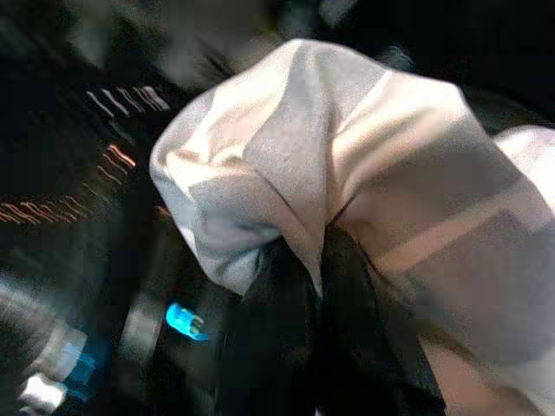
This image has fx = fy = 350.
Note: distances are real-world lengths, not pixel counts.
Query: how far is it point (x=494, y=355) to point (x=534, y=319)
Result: 1.2 cm
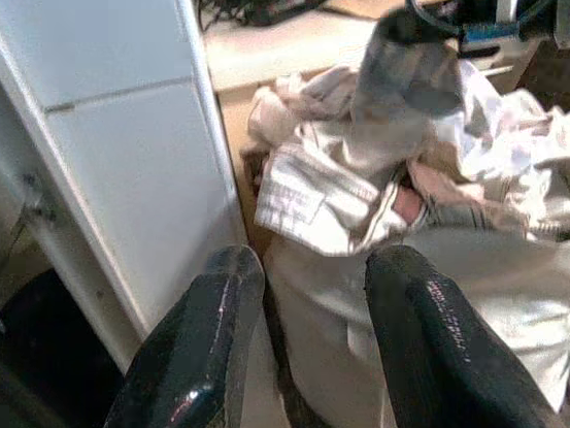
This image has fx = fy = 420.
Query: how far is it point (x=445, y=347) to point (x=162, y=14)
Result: 30.5 cm
